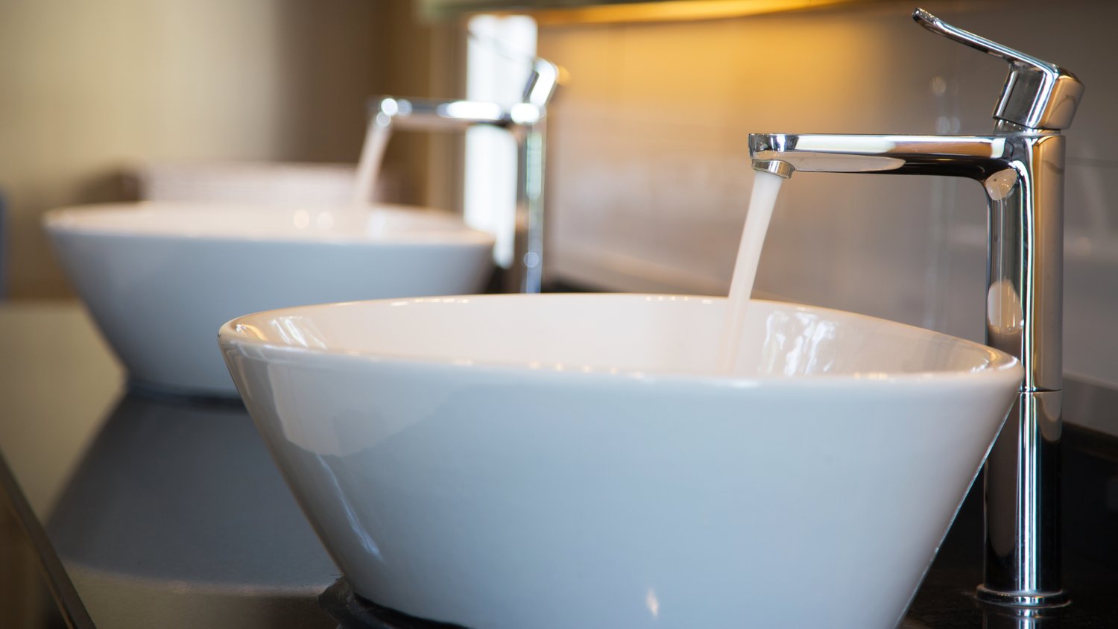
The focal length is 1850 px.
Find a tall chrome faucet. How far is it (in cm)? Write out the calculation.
Position in the image: (1008, 291)
Edge pixels: (937, 18), (1053, 604)
Span in the image = √((1053 - 937)² + (604 - 18)²) = 597 px
Physical span ≈ 31.5 cm
Distance from the camera = focal length × physical span / span in the image = 1850 × 31.5 / 597 = 97.6 cm
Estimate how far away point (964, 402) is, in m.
0.846
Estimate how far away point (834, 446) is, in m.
0.837
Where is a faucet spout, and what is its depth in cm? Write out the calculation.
Position in the image: (883, 153)
Edge pixels: (749, 151), (1011, 158)
Span in the image = √((1011 - 749)² + (158 - 151)²) = 262 px
Physical span ≈ 13.7 cm
Distance from the camera = focal length × physical span / span in the image = 1850 × 13.7 / 262 = 96.7 cm
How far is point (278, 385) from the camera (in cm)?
89.5
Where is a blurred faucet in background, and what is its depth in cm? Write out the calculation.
Position in the image: (525, 143)
Edge pixels: (460, 100), (541, 282)
Span in the image = √((541 - 460)² + (282 - 100)²) = 199 px
Physical span ≈ 19.9 cm
Distance from the camera = focal length × physical span / span in the image = 1850 × 19.9 / 199 = 185.0 cm
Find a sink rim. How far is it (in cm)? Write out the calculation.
Position in the image: (604, 371)
Edge pixels: (218, 332), (1017, 365)
Span in the image = √((1017 - 218)² + (365 - 332)²) = 800 px
Physical span ≈ 36.3 cm
Distance from the camera = focal length × physical span / span in the image = 1850 × 36.3 / 800 = 83.9 cm
